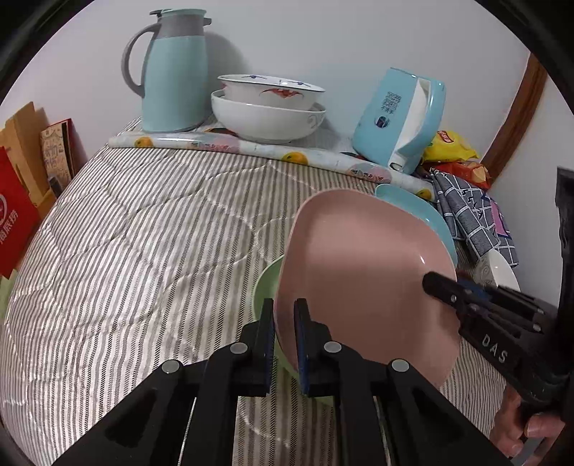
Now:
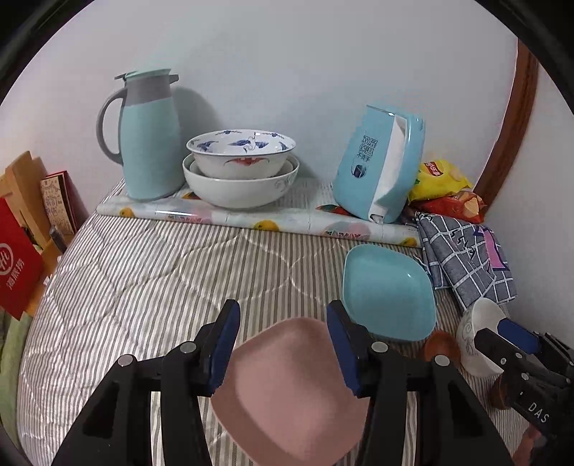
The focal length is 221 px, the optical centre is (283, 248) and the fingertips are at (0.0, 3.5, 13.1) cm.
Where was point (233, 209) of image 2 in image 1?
[260, 141]
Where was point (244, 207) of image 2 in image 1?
[274, 139]
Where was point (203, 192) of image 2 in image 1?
[235, 119]
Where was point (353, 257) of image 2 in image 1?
[380, 193]
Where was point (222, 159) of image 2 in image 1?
[259, 88]
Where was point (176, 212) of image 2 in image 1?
[200, 140]
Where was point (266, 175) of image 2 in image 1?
[298, 110]
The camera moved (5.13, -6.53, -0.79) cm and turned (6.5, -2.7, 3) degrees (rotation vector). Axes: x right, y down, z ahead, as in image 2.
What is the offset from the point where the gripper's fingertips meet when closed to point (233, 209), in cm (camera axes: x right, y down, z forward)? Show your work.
In image 1: (260, 141)
Lens distortion: too large to triangulate
Estimated depth ≈ 32.9 cm
Right of the camera ≈ -7.7 cm
Down from the camera ≈ -6.1 cm
From the fingertips = (right, down, depth) − fingertips = (-7.7, -6.1, 32.9) − (0.0, 3.5, 13.1) = (-7.7, -9.6, 19.8) cm
Would closing now pinch that exact spot? no
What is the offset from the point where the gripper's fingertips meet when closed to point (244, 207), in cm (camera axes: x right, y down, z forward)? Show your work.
In image 1: (274, 139)
Lens distortion: too large to triangulate
Estimated depth ≈ 31.8 cm
Right of the camera ≈ -5.6 cm
Down from the camera ≈ -6.1 cm
From the fingertips = (right, down, depth) − fingertips = (-5.6, -6.1, 31.8) − (0.0, 3.5, 13.1) = (-5.6, -9.6, 18.7) cm
Would closing now pinch that exact spot? no
